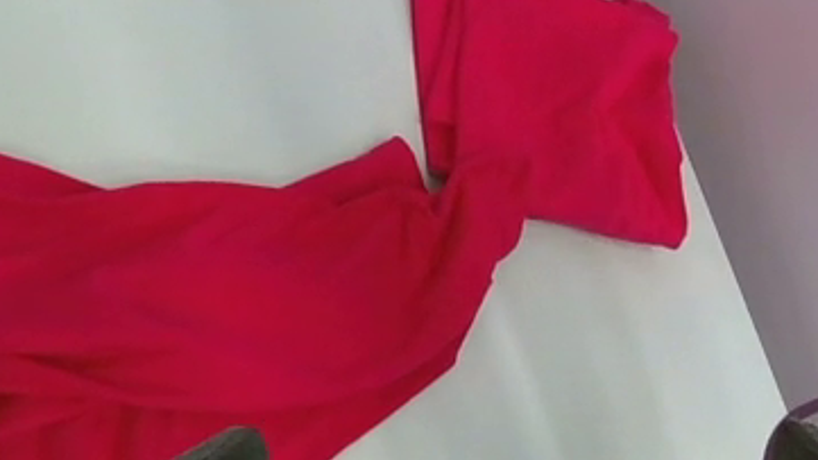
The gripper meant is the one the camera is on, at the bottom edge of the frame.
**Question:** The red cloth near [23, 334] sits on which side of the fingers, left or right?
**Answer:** left

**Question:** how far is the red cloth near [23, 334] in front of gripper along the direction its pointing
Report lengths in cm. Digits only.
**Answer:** 19.9

